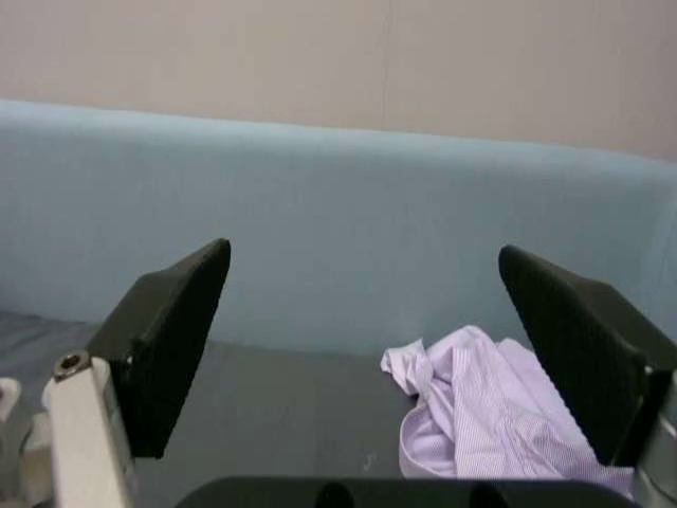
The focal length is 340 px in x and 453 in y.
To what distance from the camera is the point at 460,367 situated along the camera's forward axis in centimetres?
50.4

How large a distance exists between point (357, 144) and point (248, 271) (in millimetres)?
309

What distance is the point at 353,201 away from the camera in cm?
69.0

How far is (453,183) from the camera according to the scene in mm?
676

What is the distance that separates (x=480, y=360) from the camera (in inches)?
20.90

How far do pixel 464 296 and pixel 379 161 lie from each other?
0.954 feet

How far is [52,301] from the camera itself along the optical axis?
0.80 meters

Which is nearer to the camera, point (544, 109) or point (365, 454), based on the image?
point (365, 454)

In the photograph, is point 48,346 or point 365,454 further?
point 48,346

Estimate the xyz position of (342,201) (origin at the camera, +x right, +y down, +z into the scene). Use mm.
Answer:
(14, -82, 691)

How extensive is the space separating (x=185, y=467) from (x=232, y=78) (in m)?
0.55

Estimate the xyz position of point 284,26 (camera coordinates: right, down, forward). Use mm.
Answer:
(-102, -342, 681)

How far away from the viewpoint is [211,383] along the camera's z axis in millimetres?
605

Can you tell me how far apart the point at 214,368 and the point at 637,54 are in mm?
928

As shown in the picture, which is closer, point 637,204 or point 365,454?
point 365,454

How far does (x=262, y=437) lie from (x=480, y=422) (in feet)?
1.00

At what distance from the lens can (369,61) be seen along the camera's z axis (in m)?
0.69

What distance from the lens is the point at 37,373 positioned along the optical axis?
59.7 centimetres

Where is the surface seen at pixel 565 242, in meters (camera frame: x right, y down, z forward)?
(0.475, -0.021, 0.704)

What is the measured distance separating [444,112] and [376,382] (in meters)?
0.43

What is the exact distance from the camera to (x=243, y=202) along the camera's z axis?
27.77 inches
